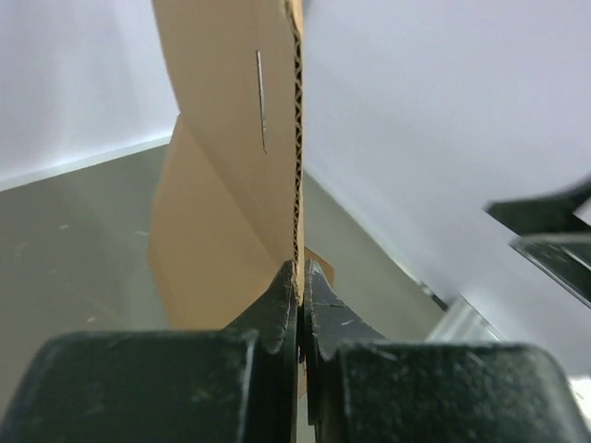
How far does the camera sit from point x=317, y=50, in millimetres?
846 mm
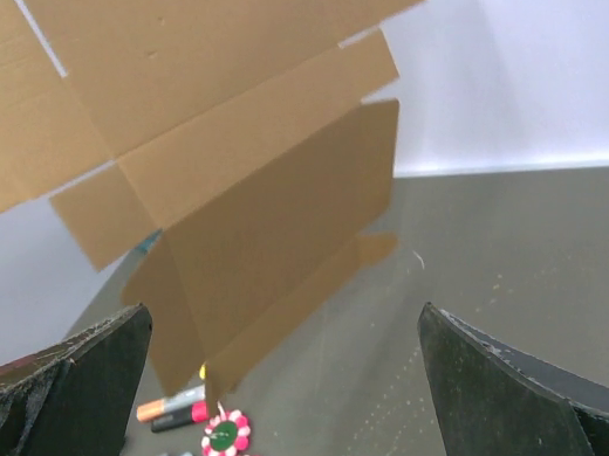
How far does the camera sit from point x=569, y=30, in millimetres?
625 mm
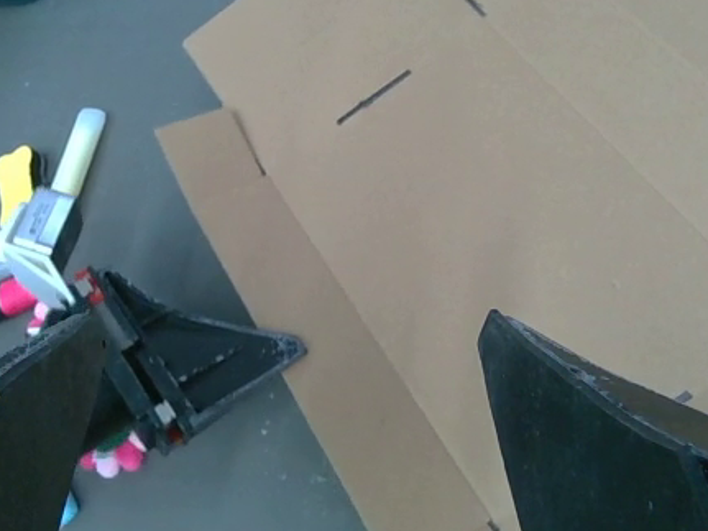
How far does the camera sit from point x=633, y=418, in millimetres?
92 mm
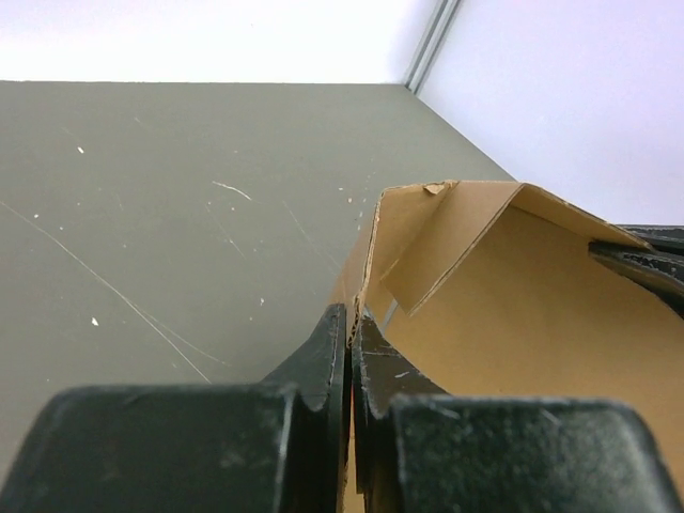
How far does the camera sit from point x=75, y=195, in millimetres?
335 mm
